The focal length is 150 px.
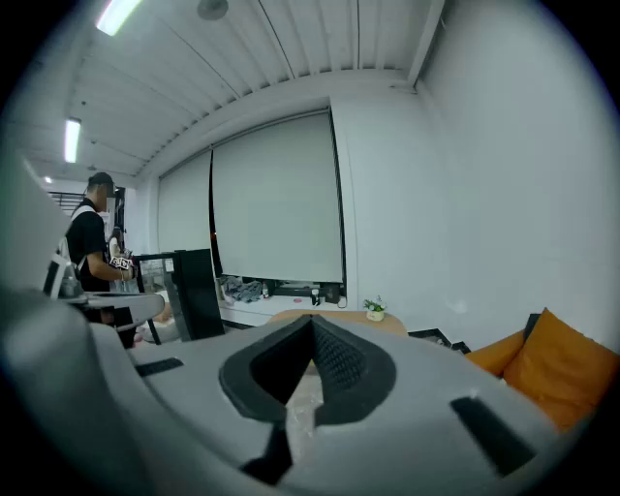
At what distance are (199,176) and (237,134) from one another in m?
0.93

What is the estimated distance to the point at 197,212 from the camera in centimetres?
191.2

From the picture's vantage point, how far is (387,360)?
0.05m

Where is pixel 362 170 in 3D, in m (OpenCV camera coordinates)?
(0.457, -0.653, 1.176)

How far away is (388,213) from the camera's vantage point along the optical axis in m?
1.15

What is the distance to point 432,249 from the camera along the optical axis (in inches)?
42.06

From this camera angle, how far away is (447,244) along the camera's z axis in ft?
3.37

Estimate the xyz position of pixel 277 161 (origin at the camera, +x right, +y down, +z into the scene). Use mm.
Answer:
(-388, -957, 1543)

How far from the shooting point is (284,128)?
149.6cm

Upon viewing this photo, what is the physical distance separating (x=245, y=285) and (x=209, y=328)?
643 millimetres

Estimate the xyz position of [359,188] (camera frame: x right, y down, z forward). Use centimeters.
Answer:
(42.5, -48.3, 119.6)

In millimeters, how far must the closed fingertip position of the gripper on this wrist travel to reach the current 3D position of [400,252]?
1299

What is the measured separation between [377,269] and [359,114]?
1.51 metres

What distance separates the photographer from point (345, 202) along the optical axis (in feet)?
4.03

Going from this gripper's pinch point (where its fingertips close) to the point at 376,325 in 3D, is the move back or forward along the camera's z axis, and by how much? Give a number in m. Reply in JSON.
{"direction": "forward", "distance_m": 0.792}

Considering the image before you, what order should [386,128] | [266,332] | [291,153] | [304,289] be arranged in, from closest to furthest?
[266,332], [386,128], [291,153], [304,289]

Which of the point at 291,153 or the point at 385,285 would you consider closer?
the point at 385,285

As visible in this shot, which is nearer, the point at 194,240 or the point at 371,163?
the point at 371,163

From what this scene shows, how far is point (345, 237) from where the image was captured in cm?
124.6

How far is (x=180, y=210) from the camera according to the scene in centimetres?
204.5

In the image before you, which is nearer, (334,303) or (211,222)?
(334,303)

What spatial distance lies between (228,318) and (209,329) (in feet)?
1.53

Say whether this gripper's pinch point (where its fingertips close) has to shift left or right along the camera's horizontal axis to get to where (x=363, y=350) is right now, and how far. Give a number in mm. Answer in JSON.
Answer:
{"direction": "right", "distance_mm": 32}

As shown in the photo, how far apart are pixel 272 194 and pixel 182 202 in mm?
1867

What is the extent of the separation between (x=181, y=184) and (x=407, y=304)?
3.72 m

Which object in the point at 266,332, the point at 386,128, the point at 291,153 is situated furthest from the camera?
the point at 291,153

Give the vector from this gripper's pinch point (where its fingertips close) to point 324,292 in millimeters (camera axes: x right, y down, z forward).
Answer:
(149, 474, 1442)
